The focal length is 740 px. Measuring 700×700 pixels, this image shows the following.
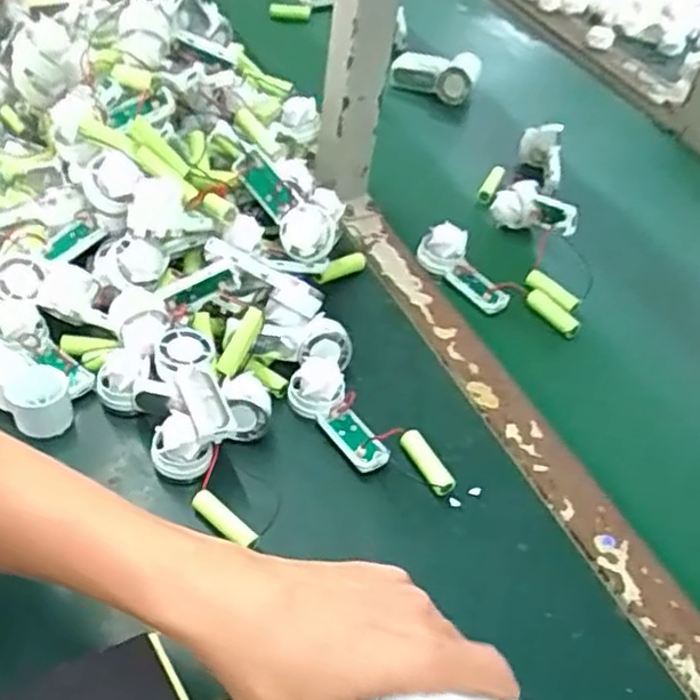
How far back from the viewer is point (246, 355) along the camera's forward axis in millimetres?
565

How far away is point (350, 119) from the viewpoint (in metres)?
0.75

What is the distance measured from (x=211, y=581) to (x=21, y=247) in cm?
39.1

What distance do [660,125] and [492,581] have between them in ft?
2.23

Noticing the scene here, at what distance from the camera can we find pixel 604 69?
1046 millimetres

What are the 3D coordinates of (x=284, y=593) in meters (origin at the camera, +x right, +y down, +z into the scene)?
(-0.028, 0.105, 0.301)

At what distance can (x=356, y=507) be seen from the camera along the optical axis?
1.608 feet

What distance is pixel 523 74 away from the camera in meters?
1.15

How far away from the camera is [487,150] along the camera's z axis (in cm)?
87.3

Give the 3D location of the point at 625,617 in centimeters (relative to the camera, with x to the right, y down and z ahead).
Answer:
(17.0, 17.0, 45.5)

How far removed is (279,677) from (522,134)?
70.6 centimetres

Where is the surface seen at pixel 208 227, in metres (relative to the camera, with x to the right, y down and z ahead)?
(-0.110, -0.085, 0.581)

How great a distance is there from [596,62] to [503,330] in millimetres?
577

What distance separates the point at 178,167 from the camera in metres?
0.60

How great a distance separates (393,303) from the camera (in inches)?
26.15

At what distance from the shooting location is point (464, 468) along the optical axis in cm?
52.4

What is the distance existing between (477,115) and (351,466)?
0.57m

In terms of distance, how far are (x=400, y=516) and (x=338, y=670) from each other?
0.21 meters
